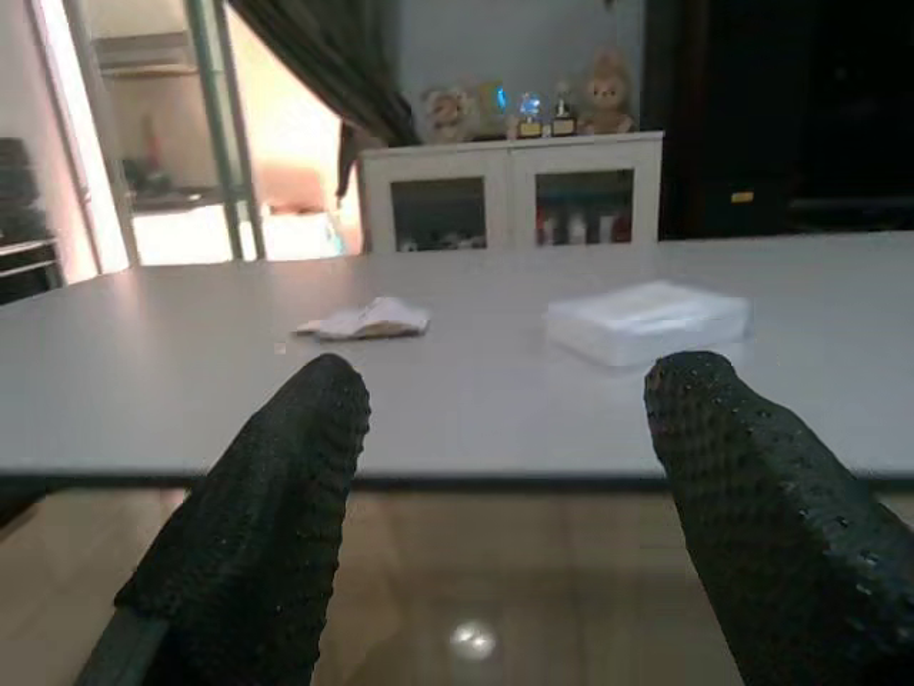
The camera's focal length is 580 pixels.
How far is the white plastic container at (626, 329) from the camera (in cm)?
47.1
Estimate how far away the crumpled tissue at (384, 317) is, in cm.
60.8
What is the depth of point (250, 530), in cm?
6.1
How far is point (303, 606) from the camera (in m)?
0.070
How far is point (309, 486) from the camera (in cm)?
7.3
